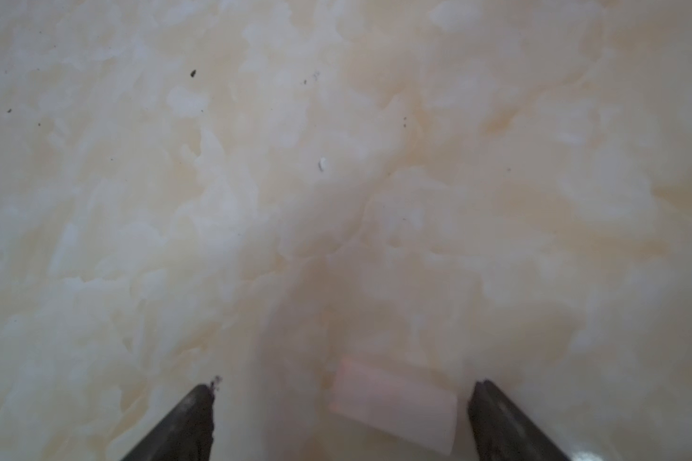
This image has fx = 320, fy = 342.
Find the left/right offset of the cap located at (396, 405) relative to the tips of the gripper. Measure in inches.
right by 0.7 inches
